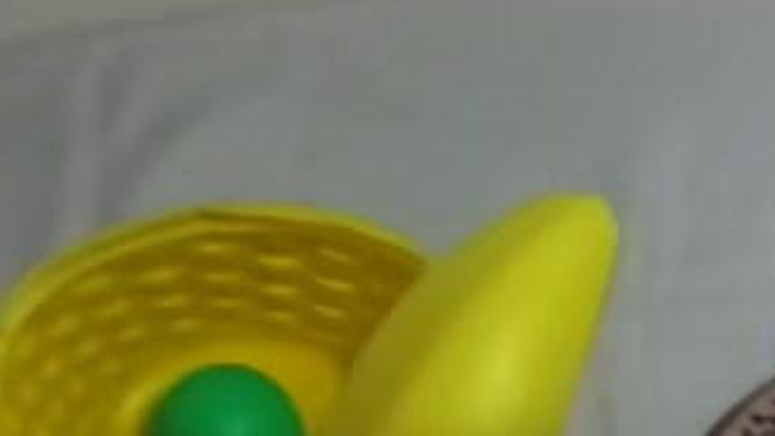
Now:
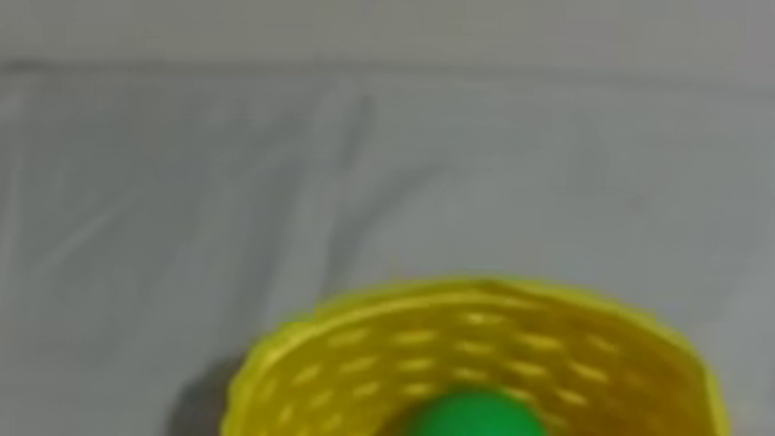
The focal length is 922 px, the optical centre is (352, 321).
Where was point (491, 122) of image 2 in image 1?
[250, 54]
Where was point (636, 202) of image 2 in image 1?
[399, 108]
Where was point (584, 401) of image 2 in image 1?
[341, 313]
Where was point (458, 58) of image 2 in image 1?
out of view
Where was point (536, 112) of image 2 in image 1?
[295, 37]
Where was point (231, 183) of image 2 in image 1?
[8, 157]
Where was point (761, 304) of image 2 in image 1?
[537, 189]
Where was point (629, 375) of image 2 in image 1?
[370, 280]
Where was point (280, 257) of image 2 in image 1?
[58, 219]
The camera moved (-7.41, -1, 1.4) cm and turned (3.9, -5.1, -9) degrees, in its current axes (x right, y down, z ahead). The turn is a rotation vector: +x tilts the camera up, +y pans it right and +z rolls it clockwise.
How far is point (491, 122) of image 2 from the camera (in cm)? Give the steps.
Same point in image 1: (250, 54)
Lens distortion: too large to triangulate
Depth ~ 54.2 cm
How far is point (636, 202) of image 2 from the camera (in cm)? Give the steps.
Same point in image 1: (399, 108)
Lens distortion: too large to triangulate
Depth ~ 51.0 cm
